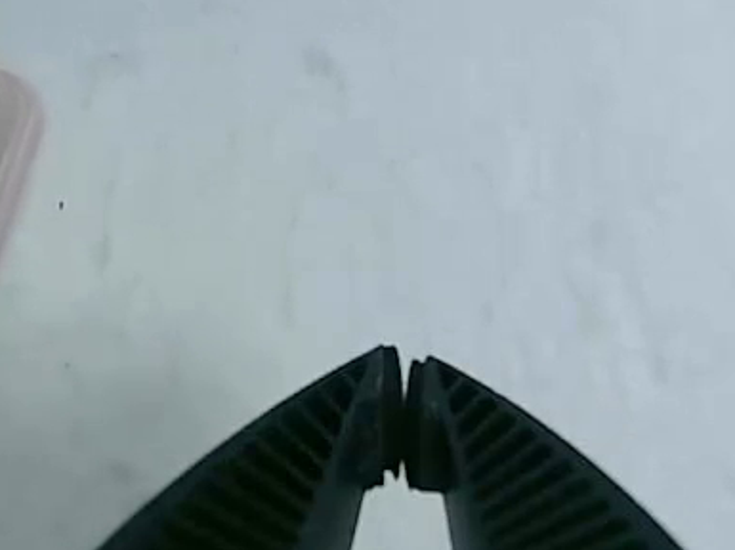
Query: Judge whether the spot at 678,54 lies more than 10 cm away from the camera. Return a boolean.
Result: True
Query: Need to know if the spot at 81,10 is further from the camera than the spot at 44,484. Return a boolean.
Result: True
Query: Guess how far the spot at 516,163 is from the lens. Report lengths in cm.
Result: 24
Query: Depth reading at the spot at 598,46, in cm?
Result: 25
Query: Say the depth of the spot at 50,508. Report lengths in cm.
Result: 22
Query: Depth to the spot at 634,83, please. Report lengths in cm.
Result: 24
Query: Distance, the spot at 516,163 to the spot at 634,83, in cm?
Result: 4
